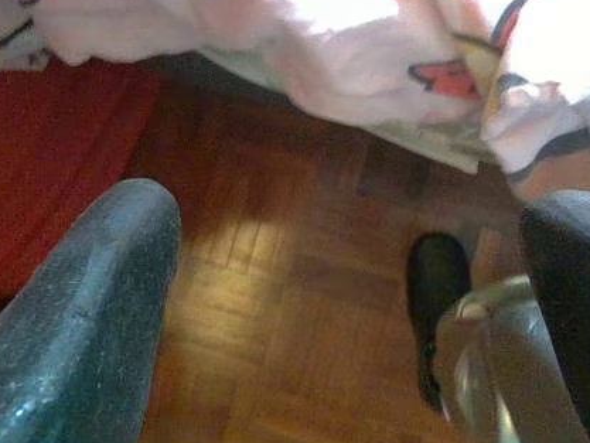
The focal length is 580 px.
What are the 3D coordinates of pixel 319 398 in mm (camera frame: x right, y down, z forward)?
(29, 207, 684)

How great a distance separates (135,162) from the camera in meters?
0.704

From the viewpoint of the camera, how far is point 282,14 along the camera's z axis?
24.7 cm

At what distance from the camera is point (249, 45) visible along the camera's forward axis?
280mm

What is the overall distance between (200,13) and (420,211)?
0.440 m

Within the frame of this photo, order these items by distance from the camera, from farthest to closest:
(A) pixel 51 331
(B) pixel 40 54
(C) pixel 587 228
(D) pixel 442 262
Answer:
(D) pixel 442 262, (B) pixel 40 54, (C) pixel 587 228, (A) pixel 51 331

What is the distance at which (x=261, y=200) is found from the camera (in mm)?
689

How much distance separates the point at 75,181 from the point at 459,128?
39.6cm

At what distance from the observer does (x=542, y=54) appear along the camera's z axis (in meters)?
0.210

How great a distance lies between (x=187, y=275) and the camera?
2.309 ft

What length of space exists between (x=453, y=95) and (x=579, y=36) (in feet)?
0.283

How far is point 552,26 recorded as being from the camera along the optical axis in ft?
0.690

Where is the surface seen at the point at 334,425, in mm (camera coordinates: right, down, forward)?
(47, 238, 682)

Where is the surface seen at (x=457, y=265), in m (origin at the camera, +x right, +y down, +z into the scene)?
(0.179, 0.048, 0.627)

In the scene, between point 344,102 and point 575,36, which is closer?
point 575,36

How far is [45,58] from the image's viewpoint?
43.1 centimetres

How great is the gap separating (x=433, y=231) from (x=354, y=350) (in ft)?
0.548

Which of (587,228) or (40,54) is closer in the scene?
(587,228)

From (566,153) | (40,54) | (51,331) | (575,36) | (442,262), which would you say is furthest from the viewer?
(442,262)

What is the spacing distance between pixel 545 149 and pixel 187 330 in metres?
0.530

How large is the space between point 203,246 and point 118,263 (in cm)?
63.4

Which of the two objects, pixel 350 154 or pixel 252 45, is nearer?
pixel 252 45

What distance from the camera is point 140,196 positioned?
0.302ft
